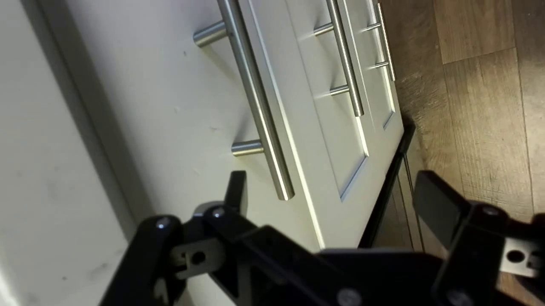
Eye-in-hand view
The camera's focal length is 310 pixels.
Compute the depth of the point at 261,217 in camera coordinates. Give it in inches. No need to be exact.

about 9in

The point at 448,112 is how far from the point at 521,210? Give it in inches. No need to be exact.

about 15in

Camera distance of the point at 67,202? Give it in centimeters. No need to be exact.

about 11cm

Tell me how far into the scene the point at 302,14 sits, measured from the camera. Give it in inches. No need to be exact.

about 15in

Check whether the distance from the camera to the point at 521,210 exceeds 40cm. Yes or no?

yes

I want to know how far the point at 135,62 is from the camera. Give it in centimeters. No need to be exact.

about 16cm

